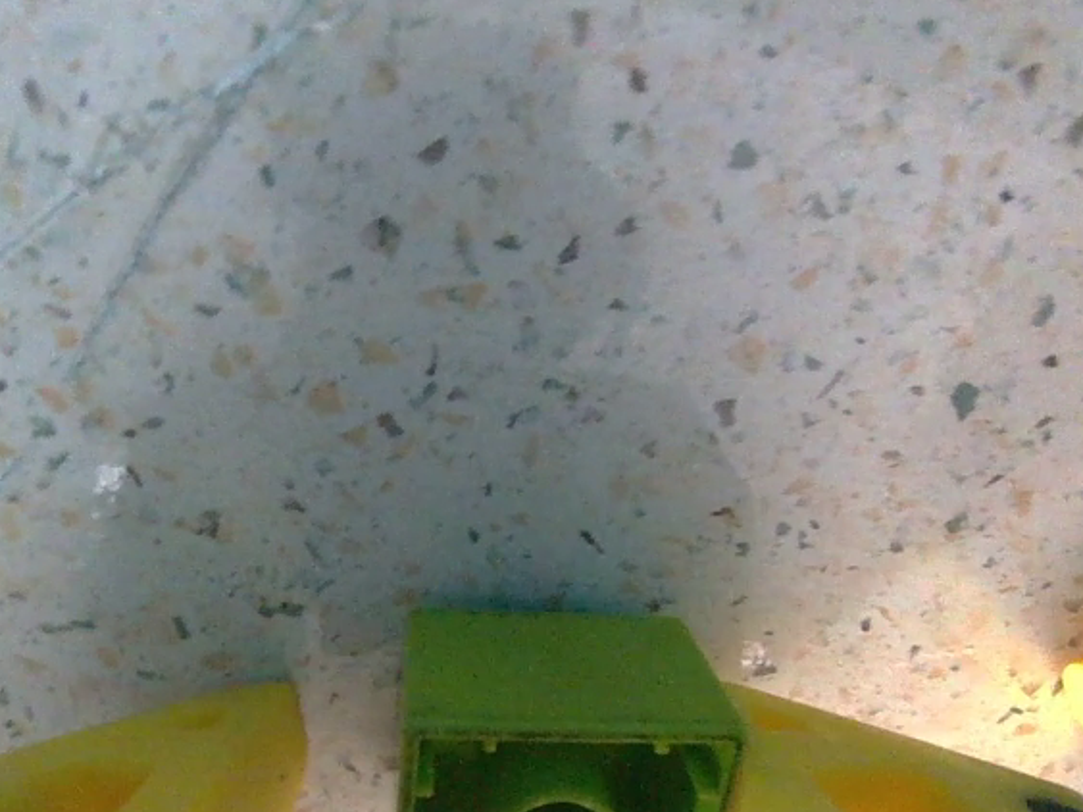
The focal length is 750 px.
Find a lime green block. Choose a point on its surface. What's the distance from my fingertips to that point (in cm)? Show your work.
Where the fingertips would meet: pixel (483, 716), depth ≈ 9.3 cm
Lime green block: pixel (522, 787), depth ≈ 7.4 cm
Forward = object depth − fingertip depth = 7.4 − 9.3 = -1.9 cm
Right of the fingertips ≈ 0.4 cm
Down from the fingertips ≈ 0.0 cm
Straight-line distance = √(forward² + right² + down²) = √((-1.9)² + 0.4² + 0.0²) = 1.9 cm
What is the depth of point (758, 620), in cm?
9.2
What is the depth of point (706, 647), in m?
0.093
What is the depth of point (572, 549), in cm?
8.7
